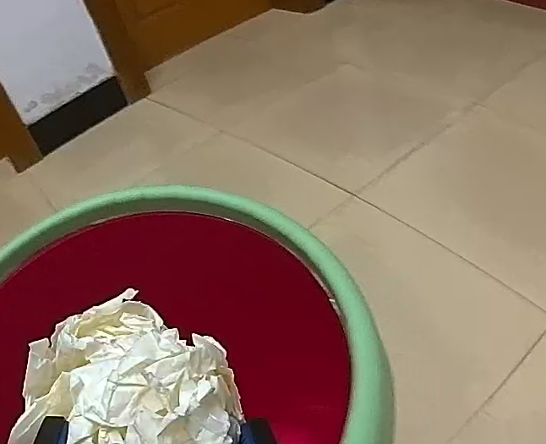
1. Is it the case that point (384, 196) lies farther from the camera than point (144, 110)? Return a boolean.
false
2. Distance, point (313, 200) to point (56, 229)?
approximately 888 millimeters
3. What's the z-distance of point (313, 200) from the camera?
approximately 1135 millimeters
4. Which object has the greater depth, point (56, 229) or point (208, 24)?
point (208, 24)
